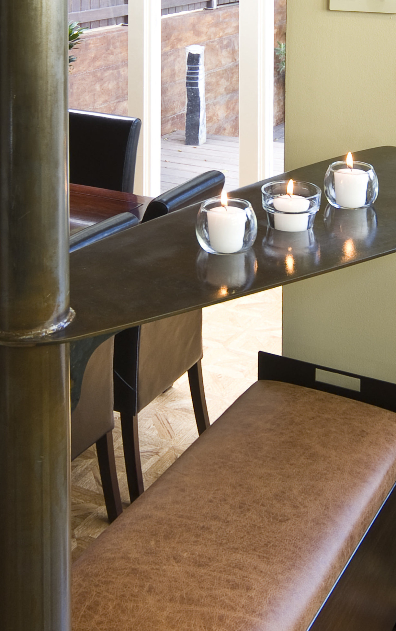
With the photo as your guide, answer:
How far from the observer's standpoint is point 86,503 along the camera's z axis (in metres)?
2.85

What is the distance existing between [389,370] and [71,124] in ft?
7.40

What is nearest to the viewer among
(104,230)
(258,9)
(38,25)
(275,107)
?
(38,25)

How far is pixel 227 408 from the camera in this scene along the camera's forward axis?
2.17 meters

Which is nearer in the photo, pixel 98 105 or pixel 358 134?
pixel 358 134

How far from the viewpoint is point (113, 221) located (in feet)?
7.58

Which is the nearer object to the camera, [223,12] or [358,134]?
[358,134]

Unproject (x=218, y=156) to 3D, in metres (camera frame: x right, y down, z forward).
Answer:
(0.13, -1.00, 6.58)

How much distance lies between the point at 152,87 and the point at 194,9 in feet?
3.34

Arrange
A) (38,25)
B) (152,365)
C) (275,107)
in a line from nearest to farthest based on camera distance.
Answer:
(38,25) < (152,365) < (275,107)

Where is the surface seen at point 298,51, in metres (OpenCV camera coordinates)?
(0.20, -0.52, 2.07)

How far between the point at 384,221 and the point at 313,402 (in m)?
0.69

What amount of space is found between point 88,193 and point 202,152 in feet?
10.6

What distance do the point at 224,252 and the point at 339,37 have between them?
3.00 ft

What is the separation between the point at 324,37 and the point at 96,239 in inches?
23.5

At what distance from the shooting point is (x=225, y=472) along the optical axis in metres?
1.74

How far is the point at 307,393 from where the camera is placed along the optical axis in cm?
206

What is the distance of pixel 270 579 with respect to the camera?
145 centimetres

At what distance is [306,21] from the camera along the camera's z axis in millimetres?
2046

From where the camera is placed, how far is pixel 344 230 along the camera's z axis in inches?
52.7

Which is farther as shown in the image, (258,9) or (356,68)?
(258,9)

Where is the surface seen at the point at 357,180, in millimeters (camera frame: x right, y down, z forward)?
(221, -186, 1448)

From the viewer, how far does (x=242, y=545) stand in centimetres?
152
